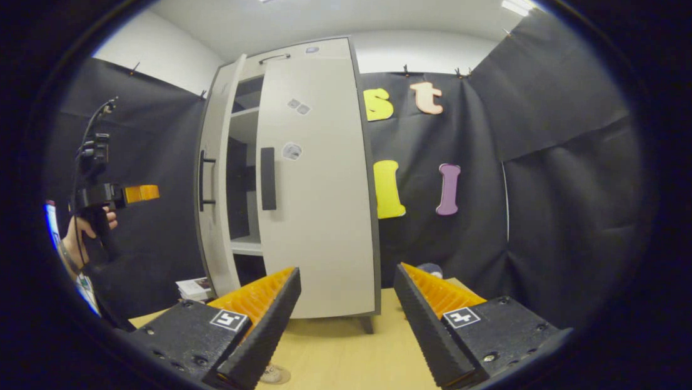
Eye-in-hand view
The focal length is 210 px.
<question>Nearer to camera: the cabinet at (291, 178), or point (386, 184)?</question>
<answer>the cabinet at (291, 178)</answer>
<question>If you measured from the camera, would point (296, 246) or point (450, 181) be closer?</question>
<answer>point (296, 246)</answer>
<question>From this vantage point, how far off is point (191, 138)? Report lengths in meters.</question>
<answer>0.906 m</answer>
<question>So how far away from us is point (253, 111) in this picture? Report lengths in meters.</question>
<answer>0.489 m</answer>
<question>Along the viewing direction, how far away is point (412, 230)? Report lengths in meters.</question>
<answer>0.920 m</answer>
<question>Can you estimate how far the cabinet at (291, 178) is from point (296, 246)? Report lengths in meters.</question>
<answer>0.171 m</answer>
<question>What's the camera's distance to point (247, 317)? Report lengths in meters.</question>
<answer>0.069 m</answer>
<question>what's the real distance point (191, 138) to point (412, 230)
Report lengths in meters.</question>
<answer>1.396 m</answer>
